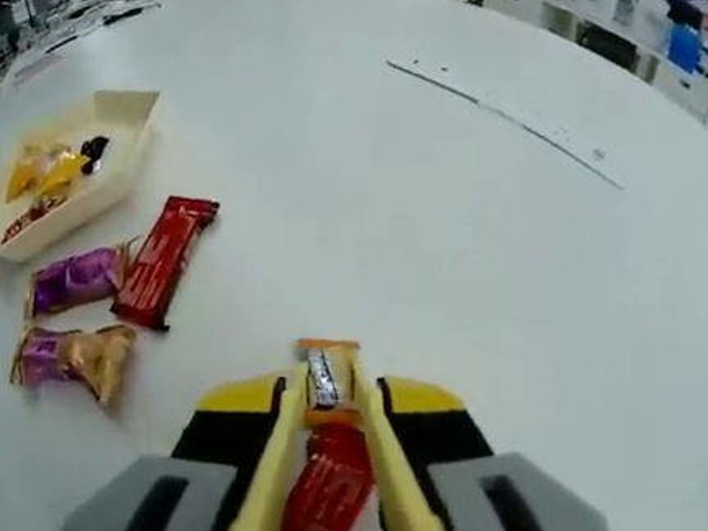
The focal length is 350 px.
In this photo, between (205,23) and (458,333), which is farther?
(205,23)

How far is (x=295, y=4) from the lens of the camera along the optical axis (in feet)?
1.911

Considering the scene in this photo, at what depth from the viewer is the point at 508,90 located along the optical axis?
32.8 centimetres

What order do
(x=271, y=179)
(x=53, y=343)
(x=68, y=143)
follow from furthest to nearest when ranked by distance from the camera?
1. (x=68, y=143)
2. (x=271, y=179)
3. (x=53, y=343)

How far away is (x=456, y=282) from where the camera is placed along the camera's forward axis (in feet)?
0.578

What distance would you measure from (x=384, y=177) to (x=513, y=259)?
100mm

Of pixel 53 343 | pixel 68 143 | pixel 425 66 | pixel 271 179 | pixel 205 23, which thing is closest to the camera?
pixel 53 343

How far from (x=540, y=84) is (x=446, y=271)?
35.2cm

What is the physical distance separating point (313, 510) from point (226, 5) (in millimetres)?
933

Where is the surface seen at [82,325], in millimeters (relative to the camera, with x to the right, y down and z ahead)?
(-145, 37, 142)

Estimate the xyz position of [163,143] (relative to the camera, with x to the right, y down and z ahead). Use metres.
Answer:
(-0.162, -0.101, 0.246)

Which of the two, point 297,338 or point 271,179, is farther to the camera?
point 271,179

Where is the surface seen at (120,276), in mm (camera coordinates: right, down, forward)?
(-123, 9, 152)

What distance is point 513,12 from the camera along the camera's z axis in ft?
4.952

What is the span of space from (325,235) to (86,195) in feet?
0.518

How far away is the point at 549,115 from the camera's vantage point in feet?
0.989

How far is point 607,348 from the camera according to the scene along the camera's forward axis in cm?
15.0

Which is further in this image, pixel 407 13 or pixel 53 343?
pixel 407 13

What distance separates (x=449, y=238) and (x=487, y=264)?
0.027 meters

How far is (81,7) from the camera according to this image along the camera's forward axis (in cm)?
254.6

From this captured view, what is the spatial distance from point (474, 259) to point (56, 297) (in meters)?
0.240

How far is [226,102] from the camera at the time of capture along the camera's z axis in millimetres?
287

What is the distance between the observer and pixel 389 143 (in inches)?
9.81
